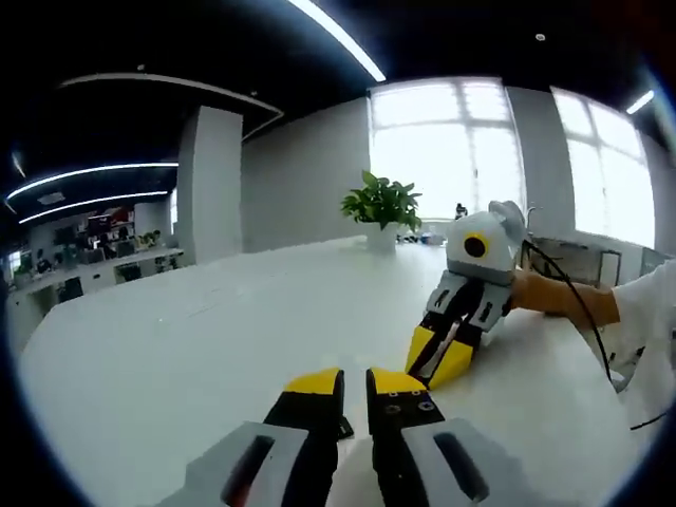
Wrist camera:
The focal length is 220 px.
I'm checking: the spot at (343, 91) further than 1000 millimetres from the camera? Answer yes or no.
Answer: yes
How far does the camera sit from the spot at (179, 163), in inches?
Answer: approx. 80.4 inches
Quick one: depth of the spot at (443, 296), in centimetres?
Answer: approx. 22.4 centimetres
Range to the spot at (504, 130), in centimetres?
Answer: approx. 166.9 centimetres
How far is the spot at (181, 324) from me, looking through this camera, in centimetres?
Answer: approx. 25.8 centimetres
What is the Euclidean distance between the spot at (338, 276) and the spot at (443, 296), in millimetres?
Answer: approx. 342 millimetres
